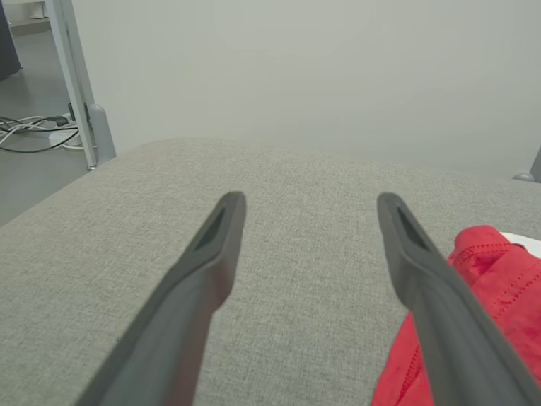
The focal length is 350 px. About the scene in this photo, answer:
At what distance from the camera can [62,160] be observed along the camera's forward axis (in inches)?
48.58

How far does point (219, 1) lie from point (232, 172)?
451 mm

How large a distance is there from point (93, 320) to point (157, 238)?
2.88 inches

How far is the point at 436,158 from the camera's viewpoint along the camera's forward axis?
654 millimetres

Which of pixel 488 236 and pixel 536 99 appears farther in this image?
pixel 536 99

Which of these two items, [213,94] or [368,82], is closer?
[368,82]

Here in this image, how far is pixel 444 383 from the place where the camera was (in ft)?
0.195

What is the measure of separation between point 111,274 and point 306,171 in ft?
0.663

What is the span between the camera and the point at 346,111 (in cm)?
67.3

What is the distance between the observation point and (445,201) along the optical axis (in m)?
0.308

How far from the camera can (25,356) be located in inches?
8.04

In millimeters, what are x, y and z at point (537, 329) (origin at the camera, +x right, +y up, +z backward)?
(121, -58, -145)

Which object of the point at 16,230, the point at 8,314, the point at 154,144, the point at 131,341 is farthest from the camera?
the point at 154,144

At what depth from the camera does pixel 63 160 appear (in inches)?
48.21

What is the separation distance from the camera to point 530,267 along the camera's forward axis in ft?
0.512

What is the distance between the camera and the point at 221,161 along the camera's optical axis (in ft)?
1.290

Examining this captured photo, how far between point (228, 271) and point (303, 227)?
0.198 metres

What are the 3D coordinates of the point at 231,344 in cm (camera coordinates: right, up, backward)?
(-2.0, -7.6, -19.8)

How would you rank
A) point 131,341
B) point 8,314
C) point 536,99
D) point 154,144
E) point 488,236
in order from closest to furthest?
point 131,341, point 488,236, point 8,314, point 154,144, point 536,99

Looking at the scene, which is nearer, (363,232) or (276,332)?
(276,332)

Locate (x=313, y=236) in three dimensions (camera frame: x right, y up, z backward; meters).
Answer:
(0.034, -0.026, -0.269)

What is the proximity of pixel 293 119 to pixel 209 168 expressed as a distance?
1.278ft
